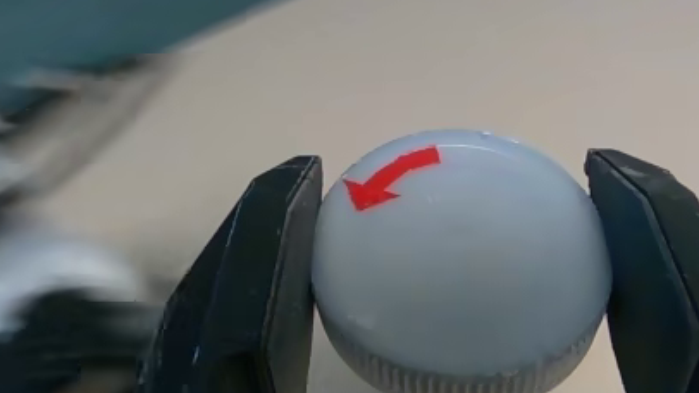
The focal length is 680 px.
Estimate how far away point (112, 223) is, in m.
0.552
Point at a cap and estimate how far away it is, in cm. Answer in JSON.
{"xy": [460, 268], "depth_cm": 10.9}
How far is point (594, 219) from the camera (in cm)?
11.8
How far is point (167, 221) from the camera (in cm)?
54.0
